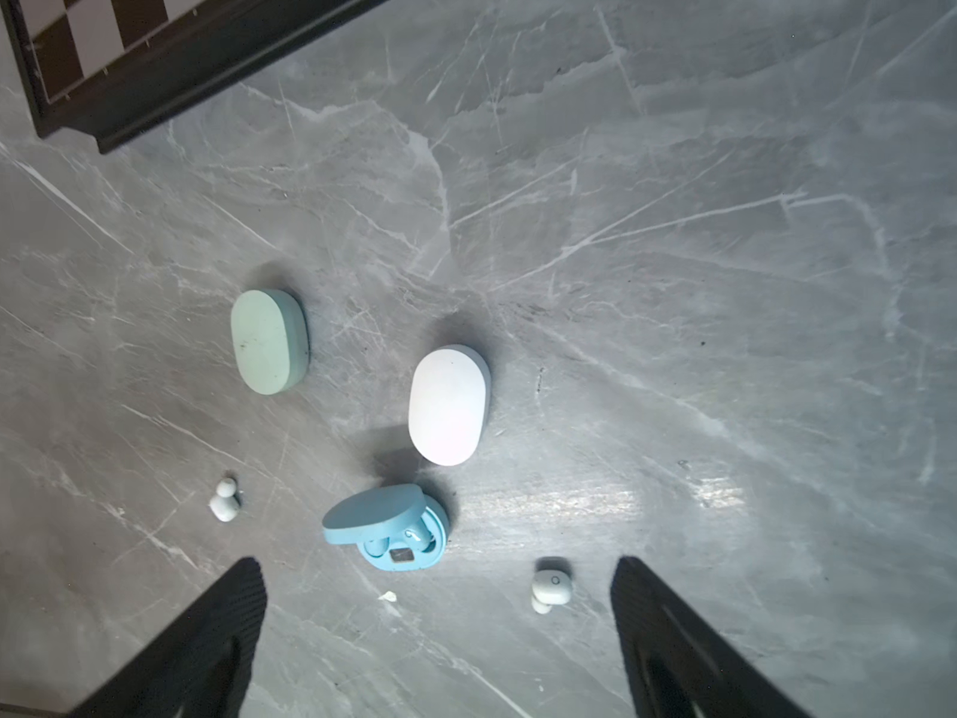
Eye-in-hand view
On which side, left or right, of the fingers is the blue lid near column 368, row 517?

Left, I think.

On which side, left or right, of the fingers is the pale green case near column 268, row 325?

Left, I think.

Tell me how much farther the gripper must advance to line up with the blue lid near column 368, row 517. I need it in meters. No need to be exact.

Around 0.09 m to go.

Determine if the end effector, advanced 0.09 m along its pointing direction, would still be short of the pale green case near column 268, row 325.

yes

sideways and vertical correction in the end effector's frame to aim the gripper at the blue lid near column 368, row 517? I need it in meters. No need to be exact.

The gripper should go 0.03 m to the left and 0.08 m down.

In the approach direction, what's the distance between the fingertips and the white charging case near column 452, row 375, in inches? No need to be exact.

The white charging case near column 452, row 375 is 5 in ahead.

